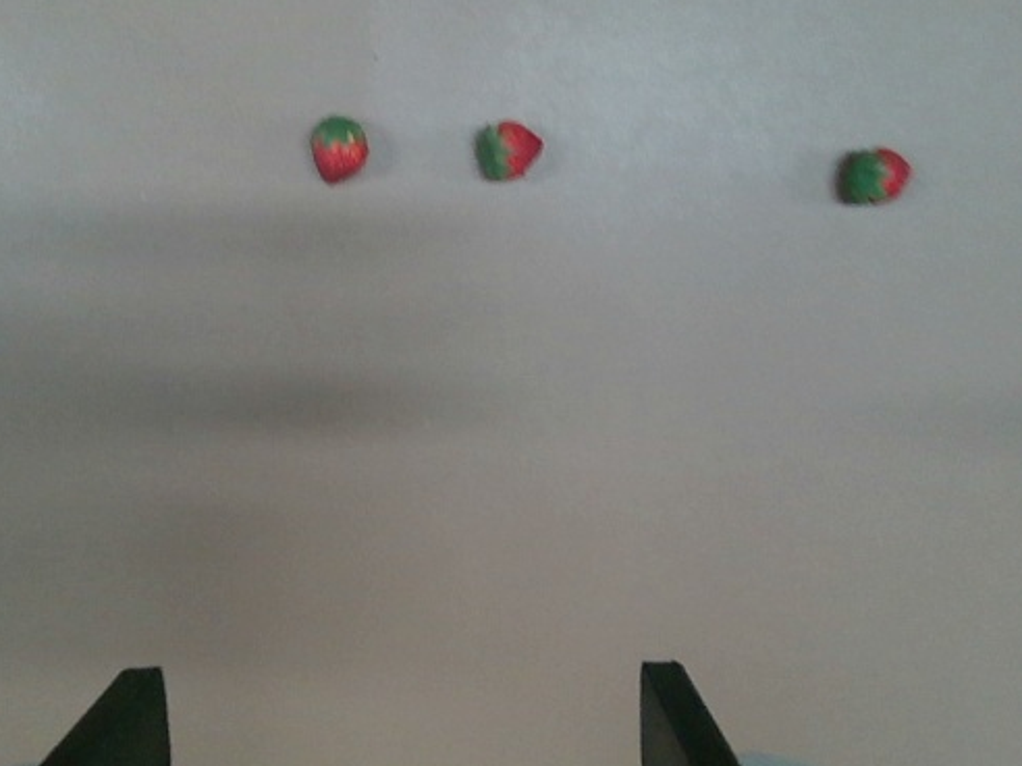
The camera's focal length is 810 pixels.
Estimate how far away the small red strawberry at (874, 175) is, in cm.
43.6
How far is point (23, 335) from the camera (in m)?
0.492
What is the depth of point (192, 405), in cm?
50.1
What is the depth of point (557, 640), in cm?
53.9
